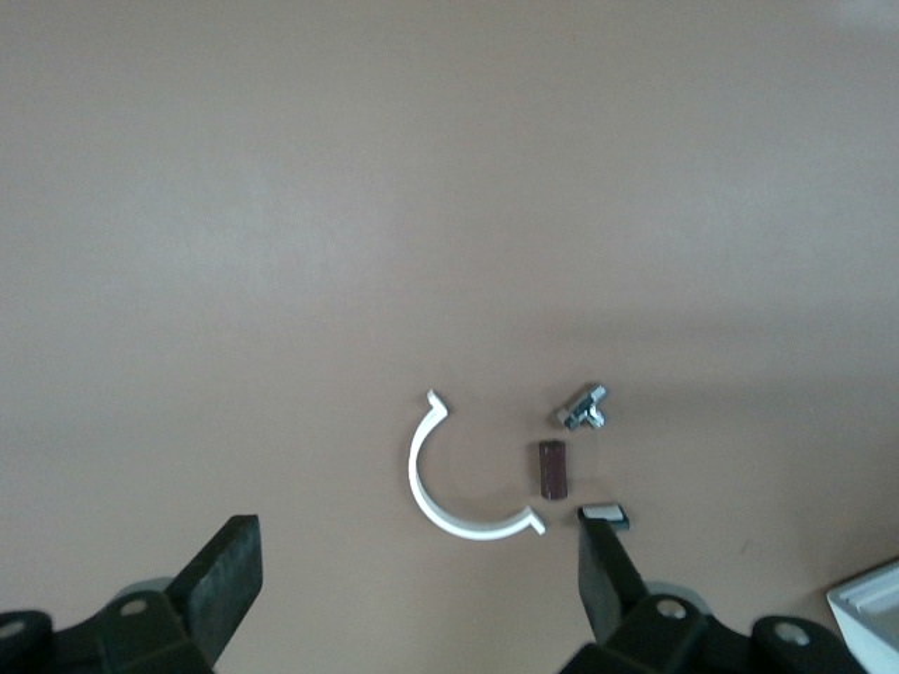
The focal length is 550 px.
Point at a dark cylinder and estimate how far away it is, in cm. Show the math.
Position in the image: (554, 480)
Edge pixels: (551, 440), (554, 498)
Span in pixels = √((554 − 551)² + (498 − 440)²) = 58 px
Actual span ≈ 6.6 cm
Distance = focal length × actual span / span in pixels = 550 × 6.6 / 58 = 62.6 cm
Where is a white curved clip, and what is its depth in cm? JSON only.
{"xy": [460, 527], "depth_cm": 60.9}
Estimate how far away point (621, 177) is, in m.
0.580
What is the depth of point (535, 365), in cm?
60.3
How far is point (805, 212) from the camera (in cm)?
58.9
